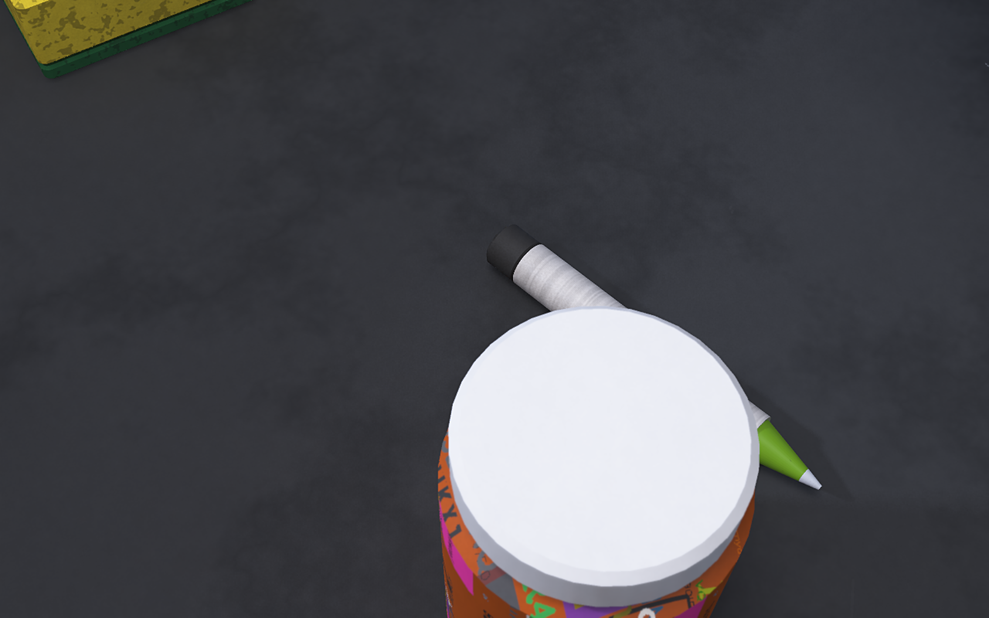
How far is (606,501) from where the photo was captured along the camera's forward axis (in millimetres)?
221

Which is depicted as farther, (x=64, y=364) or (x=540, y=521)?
(x=64, y=364)

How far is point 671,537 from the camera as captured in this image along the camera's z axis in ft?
0.714

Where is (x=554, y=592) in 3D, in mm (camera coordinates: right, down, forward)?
(11, 52, 222)

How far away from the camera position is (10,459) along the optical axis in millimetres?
335

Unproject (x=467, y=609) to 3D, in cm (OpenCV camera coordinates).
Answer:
(-0.6, 6.4, 25.8)

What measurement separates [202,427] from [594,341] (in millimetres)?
146

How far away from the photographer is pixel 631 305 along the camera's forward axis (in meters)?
0.364

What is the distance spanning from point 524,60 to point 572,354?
203mm

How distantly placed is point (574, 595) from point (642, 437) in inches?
1.26

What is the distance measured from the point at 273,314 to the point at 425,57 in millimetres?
113

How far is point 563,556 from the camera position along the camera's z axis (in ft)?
0.707

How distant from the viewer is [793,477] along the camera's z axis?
0.326 meters

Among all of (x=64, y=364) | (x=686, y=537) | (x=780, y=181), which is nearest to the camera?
(x=686, y=537)

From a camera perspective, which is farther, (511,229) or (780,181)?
(780,181)

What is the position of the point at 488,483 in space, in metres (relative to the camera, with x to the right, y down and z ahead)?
(-0.001, 0.032, 0.223)

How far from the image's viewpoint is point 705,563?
0.727 feet

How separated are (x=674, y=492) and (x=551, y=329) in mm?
41

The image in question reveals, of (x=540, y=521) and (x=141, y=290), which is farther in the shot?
(x=141, y=290)

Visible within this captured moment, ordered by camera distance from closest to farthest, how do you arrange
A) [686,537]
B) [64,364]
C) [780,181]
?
[686,537] < [64,364] < [780,181]

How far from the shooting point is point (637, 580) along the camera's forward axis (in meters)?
0.215

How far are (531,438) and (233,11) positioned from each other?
25.9 cm

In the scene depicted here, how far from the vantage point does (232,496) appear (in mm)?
330
